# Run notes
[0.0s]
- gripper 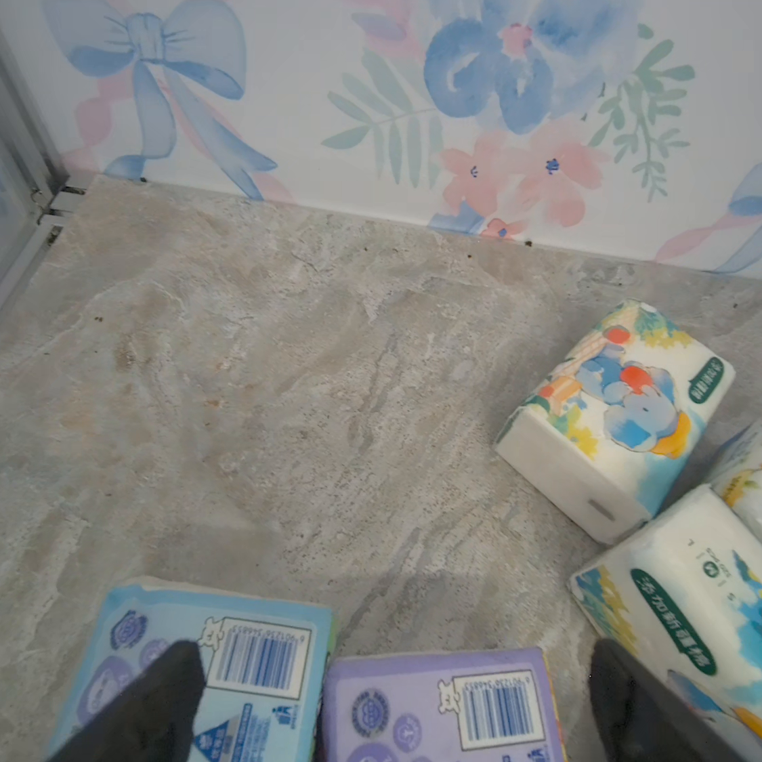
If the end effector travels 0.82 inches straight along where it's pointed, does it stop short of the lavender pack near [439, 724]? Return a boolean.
True
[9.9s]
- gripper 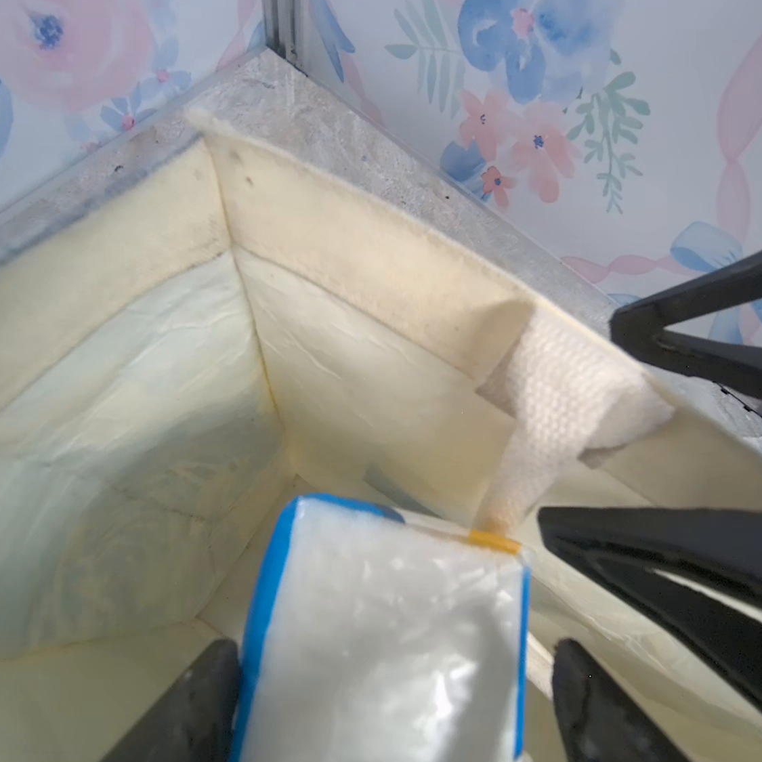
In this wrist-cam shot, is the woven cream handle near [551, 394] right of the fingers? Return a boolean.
True
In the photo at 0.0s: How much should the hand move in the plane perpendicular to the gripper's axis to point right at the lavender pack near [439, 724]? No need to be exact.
Right: 1 inch; down: 4 inches.
